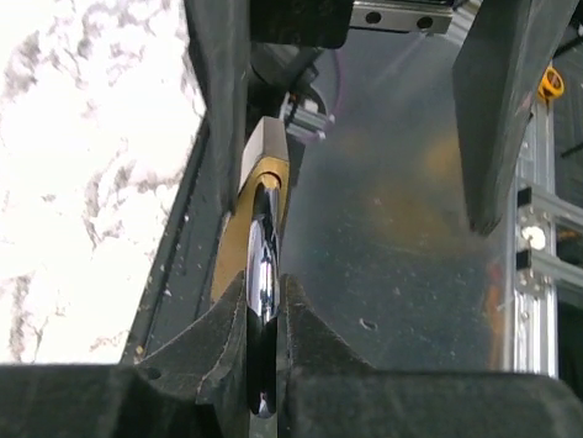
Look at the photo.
Check whether the spot at pixel x=513, y=117 lies at a greater depth than the spot at pixel x=106, y=246. Yes or no?
=> No
Estimate how far from the lens the spot at pixel x=207, y=62 is. (Unit: centimetres) Tell me briefly.
=> Roughly 13.2 cm.
For the spot at pixel x=154, y=294 and the spot at pixel x=383, y=190, whose distance to the camera is larger? Tell me briefly.
=> That would be the spot at pixel x=383, y=190.
How far does the camera sit from the spot at pixel x=234, y=180, in centimetres? Tell me briefly.
=> Around 14.1 cm.
The spot at pixel x=571, y=110 — depth, in centimetres? Tell me briefly.
=> Close to 232.7 cm.
Based on this photo, what's the distance between the spot at pixel x=154, y=294 and the spot at pixel x=207, y=62, in centimetres? Tell me briefly.
=> Somewhere around 42.4 cm.
Judging from the image, how far is the spot at pixel x=513, y=117 from the spot at pixel x=571, y=110, in centimetres? Tell me briefly.
=> Around 259.1 cm, point to point.
